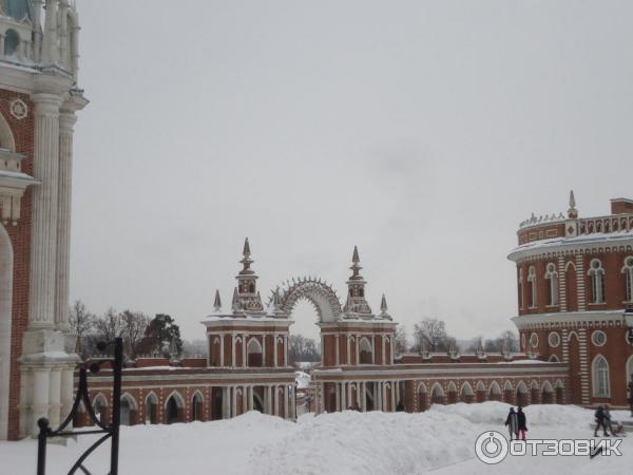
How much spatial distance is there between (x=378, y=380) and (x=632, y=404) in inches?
627

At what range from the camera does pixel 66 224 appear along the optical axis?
23031 millimetres

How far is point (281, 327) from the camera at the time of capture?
4372 centimetres

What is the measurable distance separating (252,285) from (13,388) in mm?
23378

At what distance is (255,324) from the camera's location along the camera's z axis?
1683 inches

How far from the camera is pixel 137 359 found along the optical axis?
125 ft

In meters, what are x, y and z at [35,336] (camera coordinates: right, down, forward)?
(-7.48, 2.62, 21.06)

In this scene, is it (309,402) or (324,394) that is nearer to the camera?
(324,394)

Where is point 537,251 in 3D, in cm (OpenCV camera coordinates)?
(1410, 91, 5050)

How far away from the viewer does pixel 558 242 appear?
49.1 meters

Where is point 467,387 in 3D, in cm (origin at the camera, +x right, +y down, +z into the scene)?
(912, 906, 4769)

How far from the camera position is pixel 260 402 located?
140 feet

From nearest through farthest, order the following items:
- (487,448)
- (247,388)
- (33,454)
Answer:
(33,454), (487,448), (247,388)

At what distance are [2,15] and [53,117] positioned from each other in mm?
3261

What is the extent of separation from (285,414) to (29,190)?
968 inches

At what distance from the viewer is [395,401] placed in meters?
46.7

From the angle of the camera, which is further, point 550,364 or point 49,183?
point 550,364

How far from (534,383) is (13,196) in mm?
36256

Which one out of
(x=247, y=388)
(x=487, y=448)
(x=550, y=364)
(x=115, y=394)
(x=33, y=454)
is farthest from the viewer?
(x=550, y=364)

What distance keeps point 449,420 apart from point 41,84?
16490 millimetres

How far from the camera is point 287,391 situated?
43125 mm

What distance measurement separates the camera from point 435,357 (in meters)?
48.9

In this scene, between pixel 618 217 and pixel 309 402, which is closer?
pixel 618 217
